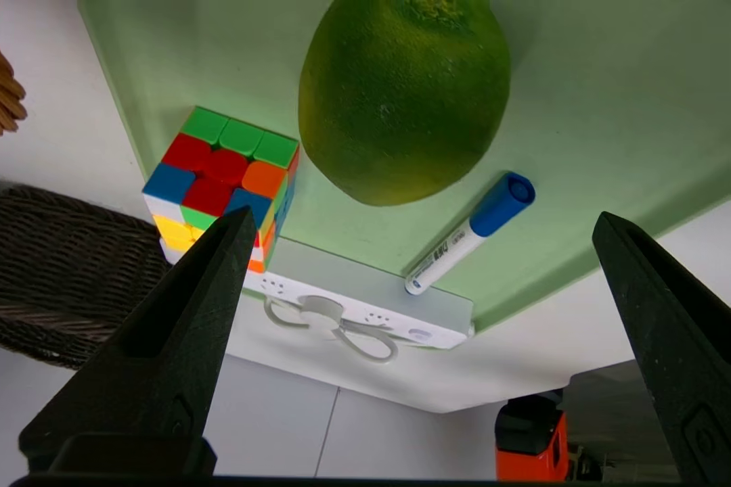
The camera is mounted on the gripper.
**Question:** If a cover slid in from the right edge of the image, would the blue cap located at (510, 197) be hidden before or after the puzzle cube located at (227, 166)?
**Answer:** before

**Question:** If the aim is to nudge the blue cap located at (510, 197) so it ends up further from the puzzle cube located at (227, 166), should the gripper contact the blue cap located at (510, 197) on its right or left side from the camera's perspective?
**Answer:** left

